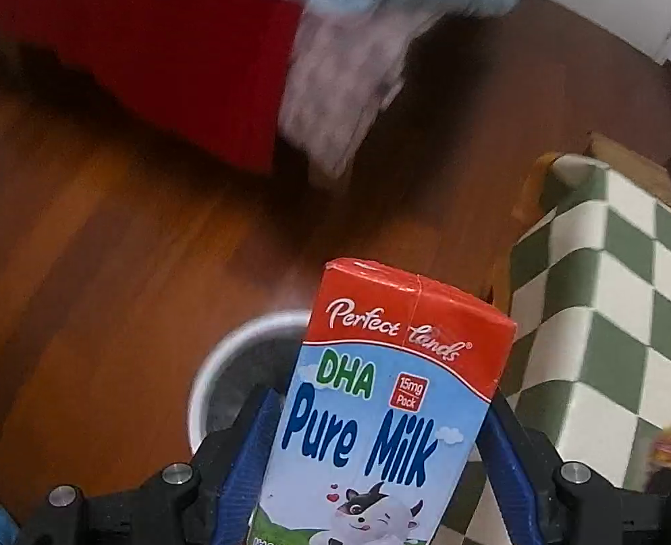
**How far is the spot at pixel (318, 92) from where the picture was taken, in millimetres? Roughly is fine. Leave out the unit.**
600

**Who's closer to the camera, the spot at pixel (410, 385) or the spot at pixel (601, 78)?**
spot at pixel (410, 385)

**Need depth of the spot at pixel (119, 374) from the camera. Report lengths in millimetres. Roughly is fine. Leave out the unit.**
675

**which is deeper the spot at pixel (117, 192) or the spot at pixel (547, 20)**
spot at pixel (547, 20)

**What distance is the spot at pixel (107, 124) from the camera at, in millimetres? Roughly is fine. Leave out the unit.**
955

